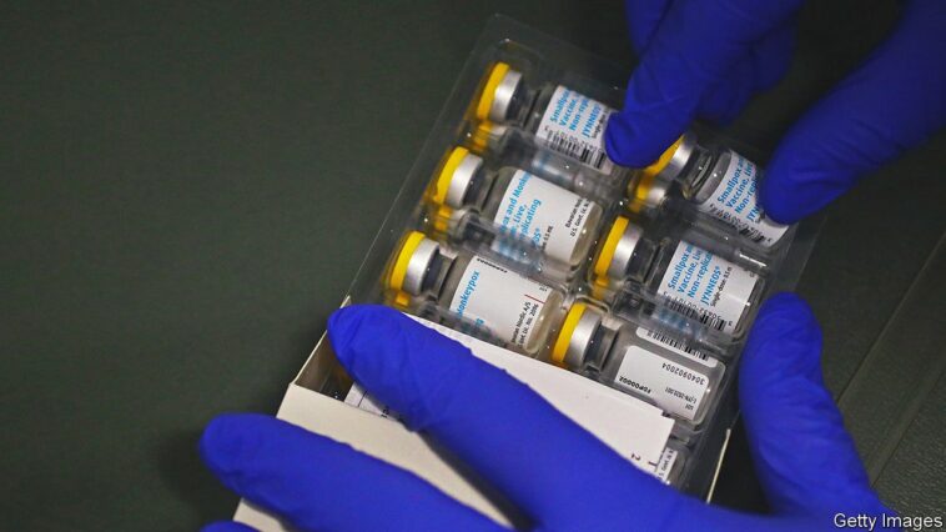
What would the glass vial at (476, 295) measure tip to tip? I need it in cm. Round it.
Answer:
4 cm.
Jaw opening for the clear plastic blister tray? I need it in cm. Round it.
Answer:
8 cm.
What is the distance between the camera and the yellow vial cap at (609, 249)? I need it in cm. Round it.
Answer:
29 cm.
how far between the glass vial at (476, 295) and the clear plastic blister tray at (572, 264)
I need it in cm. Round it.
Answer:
3 cm.
